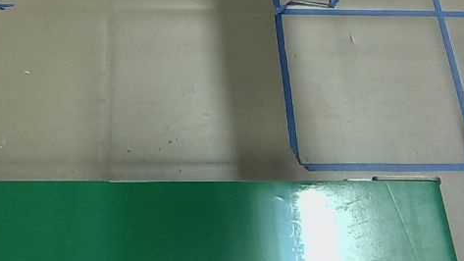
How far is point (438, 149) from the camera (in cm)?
89.4
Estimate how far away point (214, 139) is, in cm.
88.2
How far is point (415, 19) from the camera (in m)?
0.988
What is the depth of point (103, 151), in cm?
86.3
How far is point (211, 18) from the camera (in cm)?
97.9
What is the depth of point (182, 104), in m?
0.904
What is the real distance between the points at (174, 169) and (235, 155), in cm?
8.2
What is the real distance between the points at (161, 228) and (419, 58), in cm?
45.7
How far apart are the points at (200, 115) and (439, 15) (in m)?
0.391
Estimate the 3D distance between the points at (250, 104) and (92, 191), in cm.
25.8
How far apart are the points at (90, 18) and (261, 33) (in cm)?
24.2
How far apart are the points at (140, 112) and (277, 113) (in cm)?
18.0
